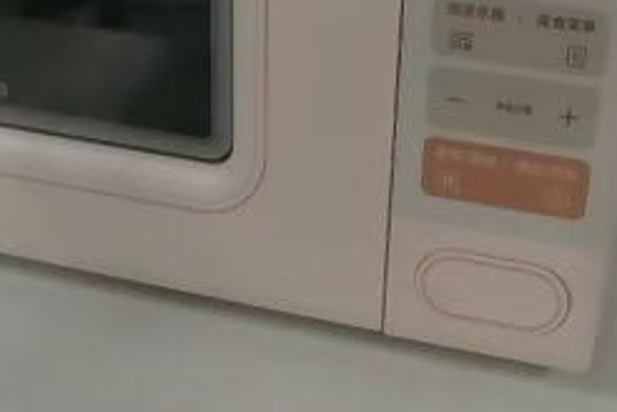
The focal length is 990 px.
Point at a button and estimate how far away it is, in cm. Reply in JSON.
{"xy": [487, 290], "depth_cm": 36.1}
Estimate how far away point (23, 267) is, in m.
0.426
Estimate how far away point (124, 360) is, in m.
0.375
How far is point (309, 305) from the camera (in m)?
0.384
